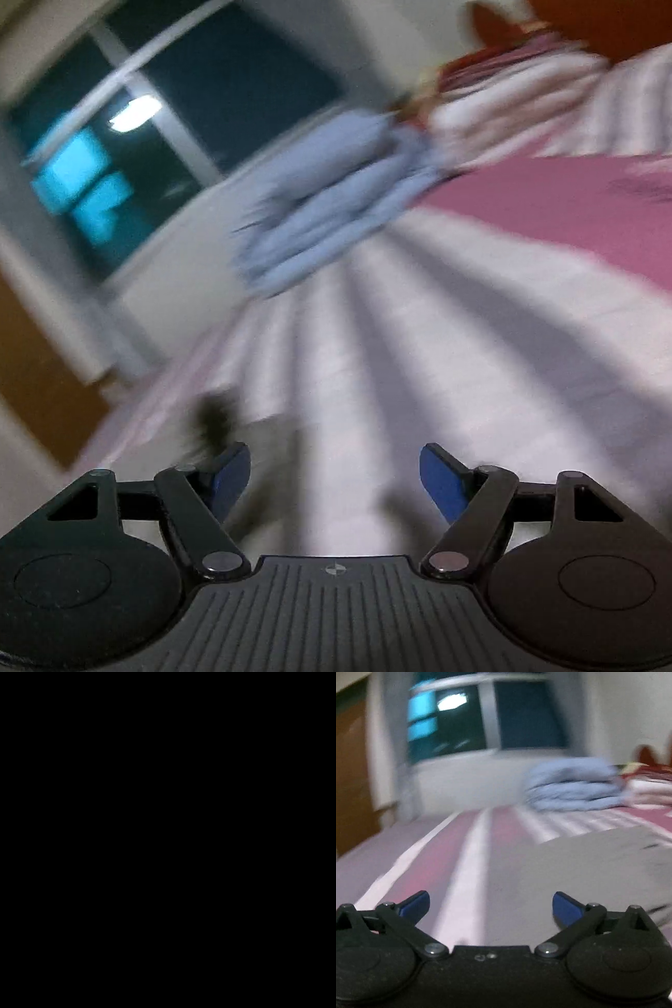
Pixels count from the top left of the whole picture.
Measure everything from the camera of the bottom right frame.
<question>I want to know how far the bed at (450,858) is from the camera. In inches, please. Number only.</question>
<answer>18.1</answer>
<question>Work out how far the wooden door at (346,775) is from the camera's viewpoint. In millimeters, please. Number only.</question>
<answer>1434</answer>
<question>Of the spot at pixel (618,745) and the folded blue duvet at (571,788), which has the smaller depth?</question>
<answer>folded blue duvet at (571,788)</answer>
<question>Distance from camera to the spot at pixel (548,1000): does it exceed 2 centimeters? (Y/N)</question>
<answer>Y</answer>
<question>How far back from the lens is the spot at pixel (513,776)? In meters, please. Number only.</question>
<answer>1.700</answer>
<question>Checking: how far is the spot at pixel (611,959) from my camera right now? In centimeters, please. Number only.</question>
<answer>4.6</answer>
